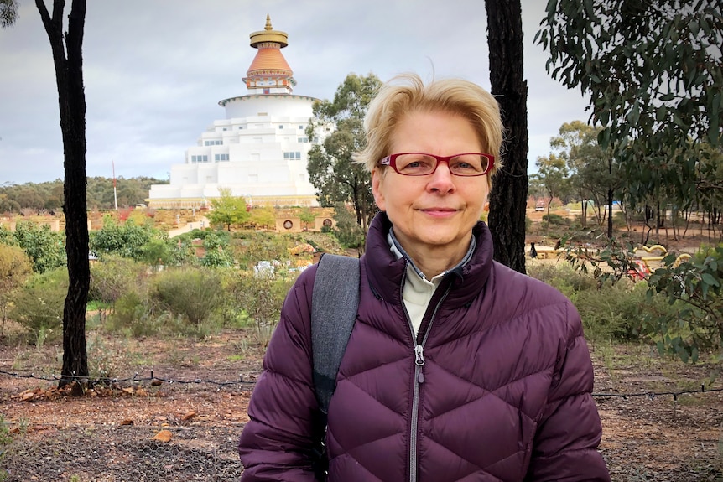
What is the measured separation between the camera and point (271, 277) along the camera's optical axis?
9680 mm

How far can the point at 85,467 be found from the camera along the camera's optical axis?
3283 millimetres

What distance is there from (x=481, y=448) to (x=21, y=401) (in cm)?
442

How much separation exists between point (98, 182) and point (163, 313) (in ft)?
174

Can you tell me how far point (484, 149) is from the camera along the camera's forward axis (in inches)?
56.4

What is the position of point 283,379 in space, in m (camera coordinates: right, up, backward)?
(-0.16, -0.29, -1.38)

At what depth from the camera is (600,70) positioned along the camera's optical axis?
296 cm

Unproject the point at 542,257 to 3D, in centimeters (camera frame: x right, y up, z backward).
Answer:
(499, -46, -1817)

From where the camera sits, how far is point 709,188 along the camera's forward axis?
133 inches

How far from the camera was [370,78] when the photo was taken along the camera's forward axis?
18562 mm

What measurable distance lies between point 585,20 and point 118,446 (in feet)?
10.3

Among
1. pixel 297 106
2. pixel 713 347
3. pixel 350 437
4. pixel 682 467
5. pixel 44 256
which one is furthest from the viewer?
pixel 297 106

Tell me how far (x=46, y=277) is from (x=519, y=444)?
11.9 m

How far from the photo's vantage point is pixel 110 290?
34.0ft

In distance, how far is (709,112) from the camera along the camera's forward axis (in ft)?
8.40

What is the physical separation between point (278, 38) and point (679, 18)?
4857cm

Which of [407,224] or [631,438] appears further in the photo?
[631,438]

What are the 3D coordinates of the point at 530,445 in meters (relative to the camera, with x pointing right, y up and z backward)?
(0.34, -0.41, -1.32)

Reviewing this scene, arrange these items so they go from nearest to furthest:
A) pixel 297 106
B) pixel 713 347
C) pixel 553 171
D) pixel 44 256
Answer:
pixel 713 347, pixel 44 256, pixel 553 171, pixel 297 106

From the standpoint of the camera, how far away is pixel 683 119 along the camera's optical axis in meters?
2.89

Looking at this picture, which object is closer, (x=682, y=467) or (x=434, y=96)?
(x=434, y=96)

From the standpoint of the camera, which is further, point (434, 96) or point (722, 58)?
point (722, 58)

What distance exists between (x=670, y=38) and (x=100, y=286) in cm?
983
